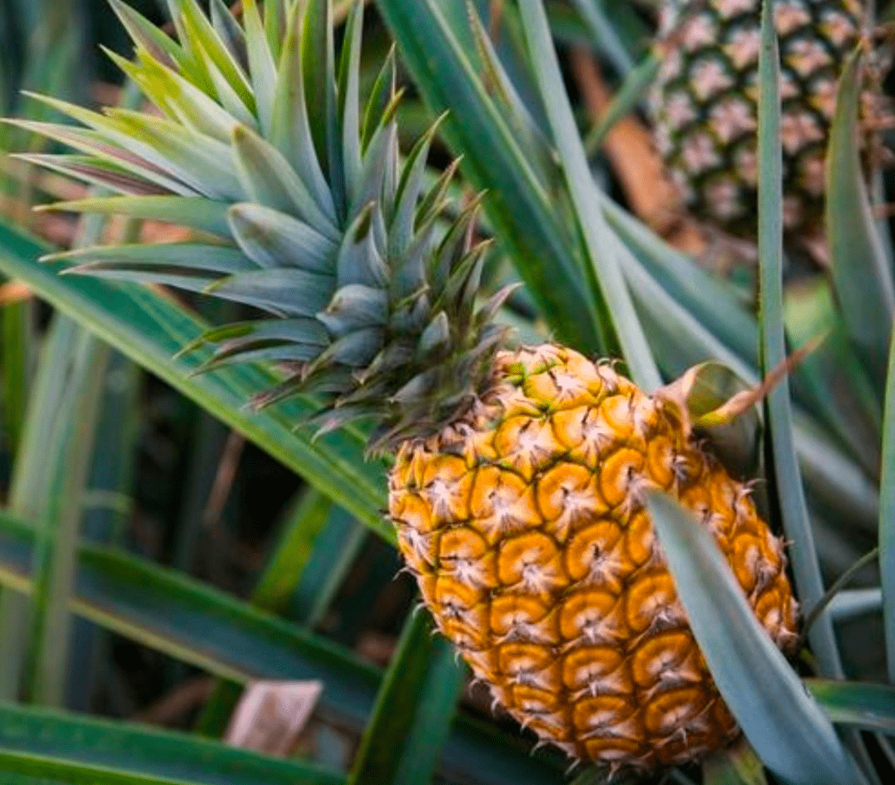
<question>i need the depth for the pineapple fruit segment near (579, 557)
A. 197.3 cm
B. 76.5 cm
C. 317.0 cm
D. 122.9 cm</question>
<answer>B</answer>
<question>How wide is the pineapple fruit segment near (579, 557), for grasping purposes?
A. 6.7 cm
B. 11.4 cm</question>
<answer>B</answer>
